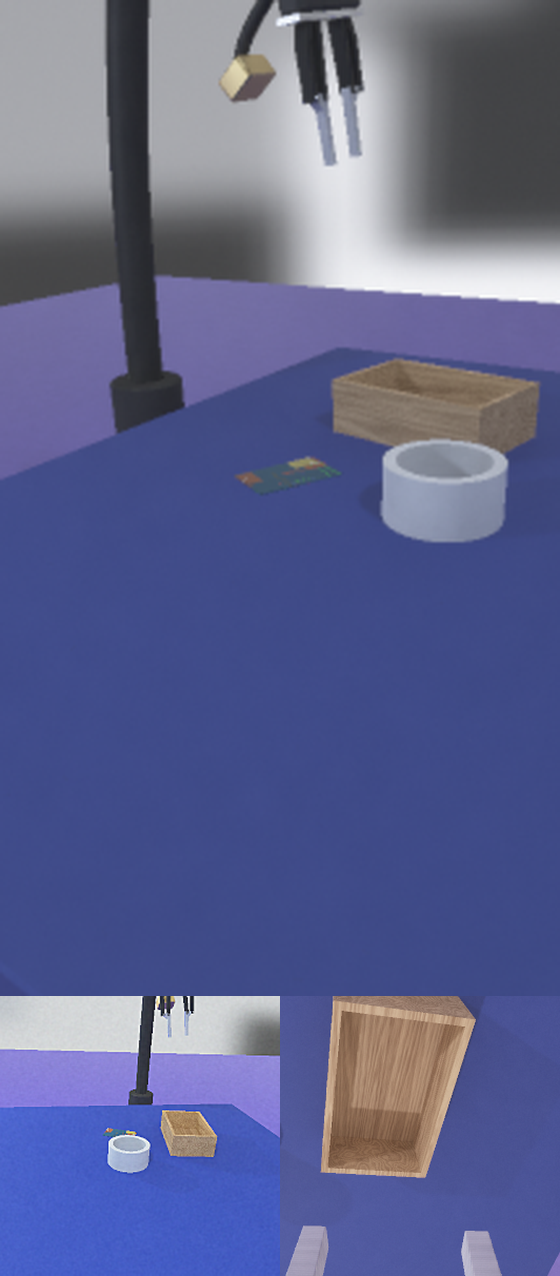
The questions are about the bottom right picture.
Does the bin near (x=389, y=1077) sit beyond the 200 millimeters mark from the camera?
Yes
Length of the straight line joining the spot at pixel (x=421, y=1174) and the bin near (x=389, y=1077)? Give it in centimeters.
Measured in 3D, the distance from the spot at pixel (x=421, y=1174) to the bin near (x=389, y=1077) is 10.6 centimeters.
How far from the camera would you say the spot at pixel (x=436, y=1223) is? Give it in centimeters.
The distance between the lens and the spot at pixel (x=436, y=1223) is 53.7 centimeters.
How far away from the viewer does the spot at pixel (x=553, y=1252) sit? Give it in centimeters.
The spot at pixel (x=553, y=1252) sits 63.3 centimeters from the camera.
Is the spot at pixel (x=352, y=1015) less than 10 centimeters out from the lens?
No
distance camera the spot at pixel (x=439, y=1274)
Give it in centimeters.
The camera sees the spot at pixel (x=439, y=1274) at a depth of 62.5 centimeters.
